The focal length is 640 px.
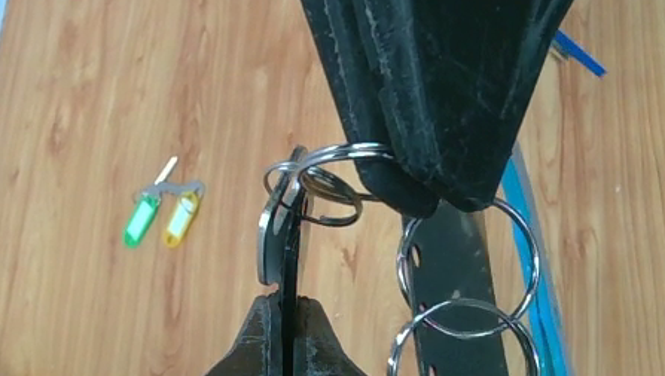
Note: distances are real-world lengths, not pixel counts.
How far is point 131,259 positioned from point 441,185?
494 millimetres

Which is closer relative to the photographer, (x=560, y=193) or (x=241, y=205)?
(x=560, y=193)

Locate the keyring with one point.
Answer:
[463,305]

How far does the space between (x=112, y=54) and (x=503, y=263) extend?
1.455ft

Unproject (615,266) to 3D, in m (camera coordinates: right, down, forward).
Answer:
(0.149, 0.042, 0.346)

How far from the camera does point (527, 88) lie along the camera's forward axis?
0.294 ft

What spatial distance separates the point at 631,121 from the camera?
1.200 feet

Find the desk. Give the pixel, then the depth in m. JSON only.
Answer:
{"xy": [100, 97], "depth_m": 0.623}

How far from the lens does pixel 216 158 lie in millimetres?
519

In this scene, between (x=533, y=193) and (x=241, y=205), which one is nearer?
(x=533, y=193)

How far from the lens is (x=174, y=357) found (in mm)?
480

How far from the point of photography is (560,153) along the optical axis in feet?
1.248

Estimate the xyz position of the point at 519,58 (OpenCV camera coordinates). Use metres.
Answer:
(0.025, -0.017, 0.089)

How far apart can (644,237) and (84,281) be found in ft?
1.459

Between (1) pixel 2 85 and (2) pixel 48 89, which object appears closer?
(2) pixel 48 89

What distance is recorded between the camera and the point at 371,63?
85 mm

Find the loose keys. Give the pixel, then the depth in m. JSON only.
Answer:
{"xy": [140, 219], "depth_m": 0.539}

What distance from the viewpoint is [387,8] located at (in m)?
0.081

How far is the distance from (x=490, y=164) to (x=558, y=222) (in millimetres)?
303

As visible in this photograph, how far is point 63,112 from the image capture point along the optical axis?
2.134 feet
